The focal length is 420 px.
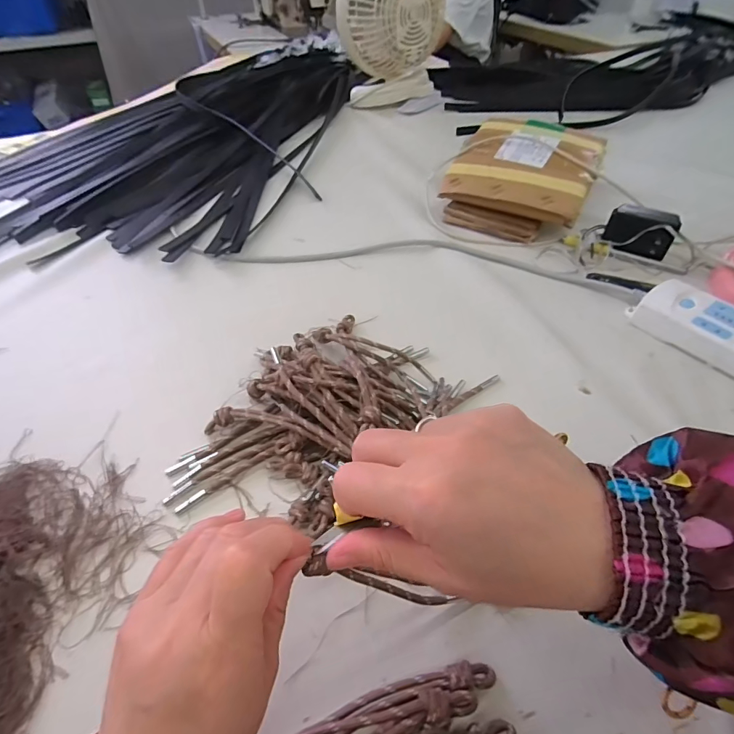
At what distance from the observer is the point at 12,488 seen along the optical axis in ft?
1.049

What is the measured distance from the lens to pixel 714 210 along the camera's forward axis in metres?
0.660

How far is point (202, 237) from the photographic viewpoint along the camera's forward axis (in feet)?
1.865

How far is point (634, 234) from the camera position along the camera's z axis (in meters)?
0.532

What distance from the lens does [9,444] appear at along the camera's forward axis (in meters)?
0.359

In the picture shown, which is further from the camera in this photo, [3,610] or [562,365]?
[562,365]

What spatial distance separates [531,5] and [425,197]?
70.81 inches

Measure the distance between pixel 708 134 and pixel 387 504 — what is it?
2.863ft

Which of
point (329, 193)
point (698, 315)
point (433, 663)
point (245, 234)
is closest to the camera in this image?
point (433, 663)

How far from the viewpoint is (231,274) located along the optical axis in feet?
1.720

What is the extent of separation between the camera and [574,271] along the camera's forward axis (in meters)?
0.529

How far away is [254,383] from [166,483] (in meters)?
0.103

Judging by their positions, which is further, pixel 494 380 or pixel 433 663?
pixel 494 380

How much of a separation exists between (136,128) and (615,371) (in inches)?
35.64

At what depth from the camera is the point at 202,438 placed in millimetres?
365

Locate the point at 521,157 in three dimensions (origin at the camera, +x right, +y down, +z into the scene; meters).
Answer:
(0.218, -0.295, 0.596)

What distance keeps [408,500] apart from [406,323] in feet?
1.045

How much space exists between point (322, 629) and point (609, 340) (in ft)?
1.228

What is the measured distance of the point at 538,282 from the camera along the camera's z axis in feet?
1.664

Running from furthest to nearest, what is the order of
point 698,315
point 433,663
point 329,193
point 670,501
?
point 329,193, point 698,315, point 433,663, point 670,501

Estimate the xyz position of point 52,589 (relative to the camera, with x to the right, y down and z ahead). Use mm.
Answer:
(-206, 146, 279)

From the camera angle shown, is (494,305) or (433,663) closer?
(433,663)

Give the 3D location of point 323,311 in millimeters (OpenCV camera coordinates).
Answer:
(-49, -62, 475)
